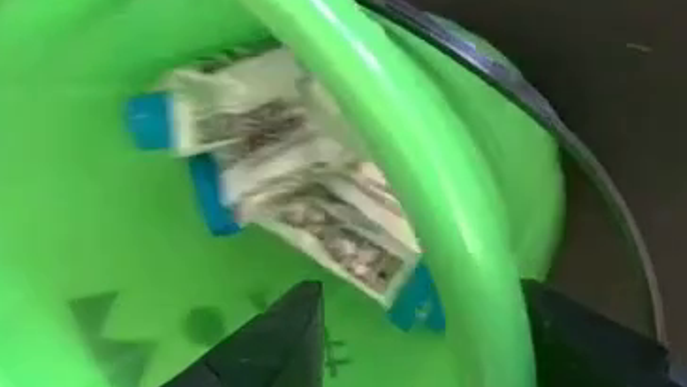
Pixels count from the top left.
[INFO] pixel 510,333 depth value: 8 centimetres.
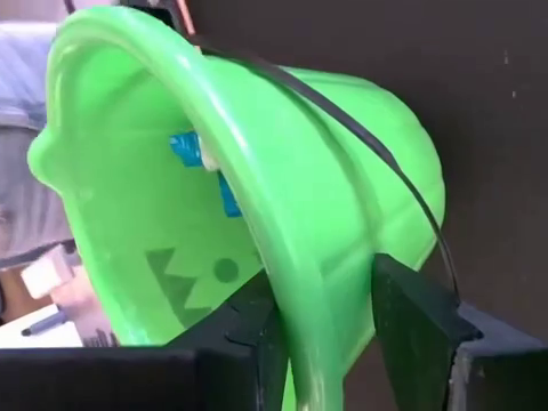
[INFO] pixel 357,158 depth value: 12 centimetres.
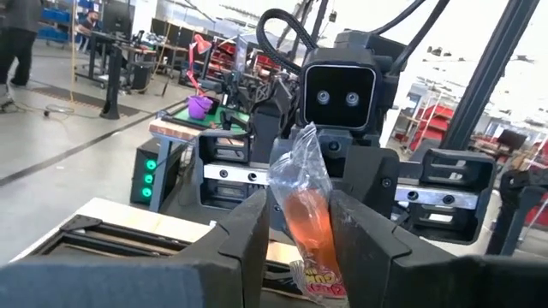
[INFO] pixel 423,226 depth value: 18 centimetres.
